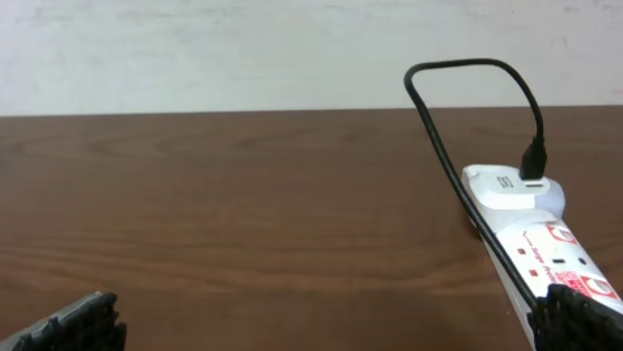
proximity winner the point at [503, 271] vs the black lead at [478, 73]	point at [503, 271]
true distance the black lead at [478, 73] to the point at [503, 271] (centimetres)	35.3
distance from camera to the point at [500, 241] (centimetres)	31.9
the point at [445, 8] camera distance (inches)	21.3
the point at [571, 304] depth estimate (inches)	3.2
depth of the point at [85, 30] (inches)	22.8
